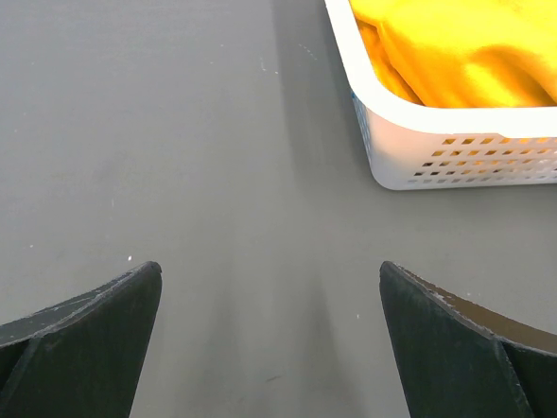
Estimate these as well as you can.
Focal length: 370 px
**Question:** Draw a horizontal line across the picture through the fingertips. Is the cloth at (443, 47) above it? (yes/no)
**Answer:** yes

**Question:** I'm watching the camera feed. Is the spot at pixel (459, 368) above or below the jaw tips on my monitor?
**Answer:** below

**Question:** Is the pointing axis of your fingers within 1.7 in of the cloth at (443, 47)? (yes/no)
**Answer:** no

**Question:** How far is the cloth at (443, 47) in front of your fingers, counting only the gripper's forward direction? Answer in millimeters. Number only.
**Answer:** 107

